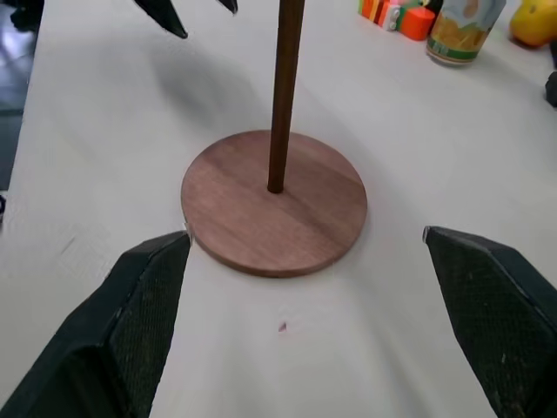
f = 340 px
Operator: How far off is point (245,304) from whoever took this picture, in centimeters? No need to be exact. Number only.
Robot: 20
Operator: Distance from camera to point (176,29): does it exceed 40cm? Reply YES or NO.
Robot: NO
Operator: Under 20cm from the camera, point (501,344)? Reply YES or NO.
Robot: YES
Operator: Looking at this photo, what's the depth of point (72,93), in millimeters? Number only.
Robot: 327
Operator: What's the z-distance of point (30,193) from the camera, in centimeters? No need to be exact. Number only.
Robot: 25
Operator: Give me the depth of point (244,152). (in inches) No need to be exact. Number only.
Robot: 11
